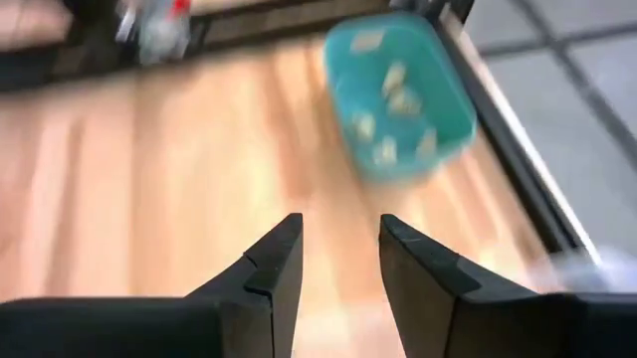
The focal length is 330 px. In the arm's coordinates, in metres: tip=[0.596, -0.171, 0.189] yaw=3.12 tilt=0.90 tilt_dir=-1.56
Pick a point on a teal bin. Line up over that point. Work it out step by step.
Teal bin: at (398, 94)
Spot straight below the gripper: (337, 313)
Gap right in the image: about 0.069 m
Gap up in the image: about 0.206 m
Image right, in the arm's axes = (cos(yaw), sin(yaw)) = (cos(3.12), sin(3.12)) = (-1.000, 0.022)
Image up, in the arm's axes = (-sin(yaw), cos(yaw)) = (-0.022, -1.000)
Move = gap right * image right + gap up * image up = 0.069 * (-1.000, 0.022) + 0.206 * (-0.022, -1.000) = (-0.074, -0.204) m
New position = tip + move = (0.596, -0.171) + (-0.074, -0.204) = (0.522, -0.375) m
Distance to move = sqrt((-0.074)^2 + (-0.204)^2) = 0.217 m
Already lined up (within 0.02 m)? 0.217 >= 0.02, so no
